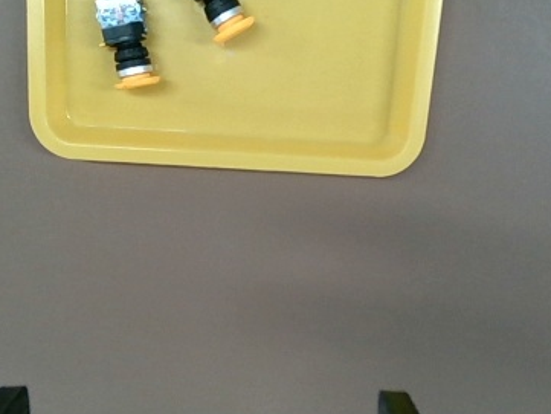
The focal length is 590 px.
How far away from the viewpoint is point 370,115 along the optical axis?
0.53 m

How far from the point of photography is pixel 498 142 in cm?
53.6

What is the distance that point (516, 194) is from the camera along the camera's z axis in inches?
21.62

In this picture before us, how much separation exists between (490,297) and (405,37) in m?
0.26

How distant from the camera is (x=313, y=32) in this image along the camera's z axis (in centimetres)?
50.4

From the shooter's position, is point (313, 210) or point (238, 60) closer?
point (238, 60)

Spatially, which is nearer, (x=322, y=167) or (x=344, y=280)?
(x=322, y=167)

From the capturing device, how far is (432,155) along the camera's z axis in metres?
0.54

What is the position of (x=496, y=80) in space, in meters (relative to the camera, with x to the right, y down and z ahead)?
(0.193, -0.111, 0.522)

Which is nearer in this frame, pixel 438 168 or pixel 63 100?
pixel 63 100

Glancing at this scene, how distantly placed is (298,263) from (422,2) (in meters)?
0.25

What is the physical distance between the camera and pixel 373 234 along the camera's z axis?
21.66 inches

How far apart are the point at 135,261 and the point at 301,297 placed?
15.9 cm

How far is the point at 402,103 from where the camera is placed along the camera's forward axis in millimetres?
512

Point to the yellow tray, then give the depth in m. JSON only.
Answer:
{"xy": [63, 132], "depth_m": 0.494}

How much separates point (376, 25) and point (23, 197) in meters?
0.35

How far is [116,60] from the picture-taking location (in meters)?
0.47

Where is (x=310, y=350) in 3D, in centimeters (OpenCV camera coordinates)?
(3.3, 13.8, 57.5)
